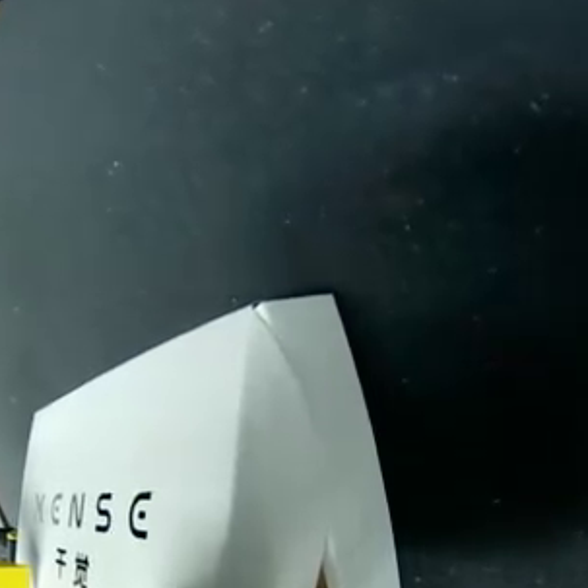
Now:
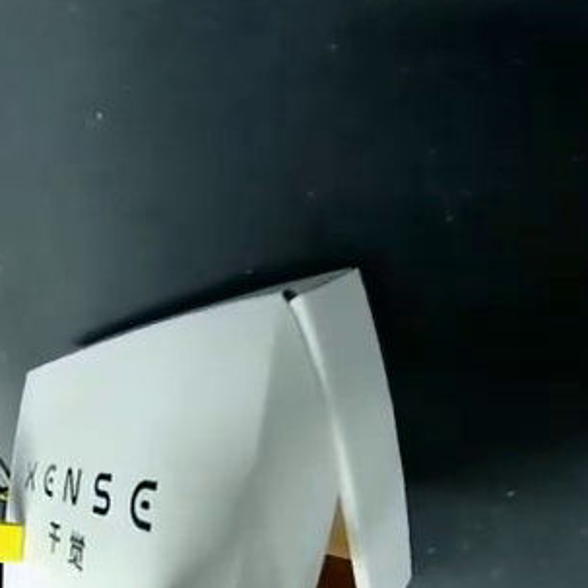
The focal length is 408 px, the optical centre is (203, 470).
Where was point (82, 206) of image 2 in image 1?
[95, 251]
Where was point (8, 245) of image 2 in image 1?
[27, 289]
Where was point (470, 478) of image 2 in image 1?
[454, 498]
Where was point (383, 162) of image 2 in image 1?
[351, 190]
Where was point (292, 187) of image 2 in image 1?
[274, 222]
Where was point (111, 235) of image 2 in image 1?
[118, 278]
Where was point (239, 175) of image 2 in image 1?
[230, 215]
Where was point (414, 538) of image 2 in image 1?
[401, 574]
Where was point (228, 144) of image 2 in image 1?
[221, 187]
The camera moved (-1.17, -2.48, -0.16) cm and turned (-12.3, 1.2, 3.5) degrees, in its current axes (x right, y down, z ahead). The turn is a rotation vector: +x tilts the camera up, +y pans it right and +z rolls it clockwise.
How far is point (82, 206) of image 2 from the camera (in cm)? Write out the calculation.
Match in image 1: (95, 251)
Lens distortion: too large to triangulate
Estimated depth ≈ 17.3 cm
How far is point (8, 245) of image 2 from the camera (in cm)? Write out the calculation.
Match in image 1: (27, 289)
Lens distortion: too large to triangulate
Estimated depth ≈ 24.2 cm
